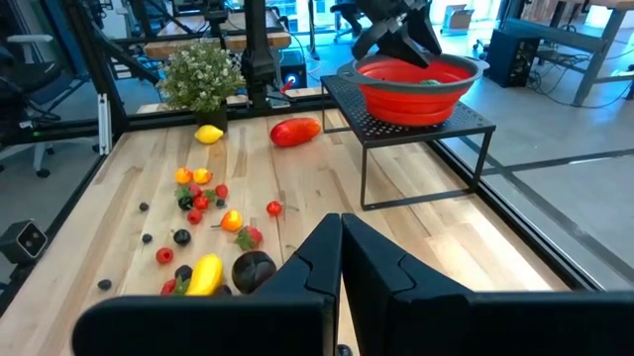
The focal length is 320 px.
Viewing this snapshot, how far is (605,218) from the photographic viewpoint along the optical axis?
1682mm

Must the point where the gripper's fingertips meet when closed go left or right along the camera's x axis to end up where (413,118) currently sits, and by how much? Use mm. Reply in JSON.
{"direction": "right", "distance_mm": 135}

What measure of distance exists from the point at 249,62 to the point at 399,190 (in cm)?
47.8

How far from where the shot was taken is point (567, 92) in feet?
9.491

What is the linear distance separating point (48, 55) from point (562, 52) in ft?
15.640

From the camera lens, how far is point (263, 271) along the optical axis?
15.71 inches

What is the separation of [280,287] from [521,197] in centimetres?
214.7

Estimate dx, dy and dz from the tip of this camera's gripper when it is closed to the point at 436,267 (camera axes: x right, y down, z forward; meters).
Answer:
(0.159, 0.106, 0.337)

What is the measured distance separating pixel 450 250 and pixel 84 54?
845 mm

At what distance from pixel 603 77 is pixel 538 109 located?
54.4 centimetres

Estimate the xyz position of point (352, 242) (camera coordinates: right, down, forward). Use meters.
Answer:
(0.010, 0.017, 0.085)

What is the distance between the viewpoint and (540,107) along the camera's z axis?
2.819m

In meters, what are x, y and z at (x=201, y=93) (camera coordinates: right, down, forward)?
(-0.239, -0.179, 0.681)

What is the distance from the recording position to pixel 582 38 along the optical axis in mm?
2559

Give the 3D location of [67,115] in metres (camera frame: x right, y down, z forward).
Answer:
(-2.151, -0.546, 2.784)

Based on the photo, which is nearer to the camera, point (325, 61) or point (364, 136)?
point (364, 136)

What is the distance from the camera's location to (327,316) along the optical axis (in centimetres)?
3.6

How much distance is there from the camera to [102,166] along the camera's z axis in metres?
0.697

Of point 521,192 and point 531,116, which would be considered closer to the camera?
point 521,192

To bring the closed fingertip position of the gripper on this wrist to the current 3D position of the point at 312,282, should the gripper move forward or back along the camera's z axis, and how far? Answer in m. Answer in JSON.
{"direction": "back", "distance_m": 0.047}

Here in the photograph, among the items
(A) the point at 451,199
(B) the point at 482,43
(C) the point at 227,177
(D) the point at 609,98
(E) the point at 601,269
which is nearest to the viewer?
(A) the point at 451,199

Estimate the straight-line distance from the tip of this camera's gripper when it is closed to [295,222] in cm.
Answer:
42.6

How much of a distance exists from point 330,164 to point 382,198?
0.480 ft

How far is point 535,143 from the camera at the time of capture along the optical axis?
2311mm

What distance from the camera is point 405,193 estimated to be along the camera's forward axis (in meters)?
0.585

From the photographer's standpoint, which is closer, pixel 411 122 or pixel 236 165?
pixel 411 122

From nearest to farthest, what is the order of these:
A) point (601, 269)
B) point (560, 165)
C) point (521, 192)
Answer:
point (601, 269), point (521, 192), point (560, 165)
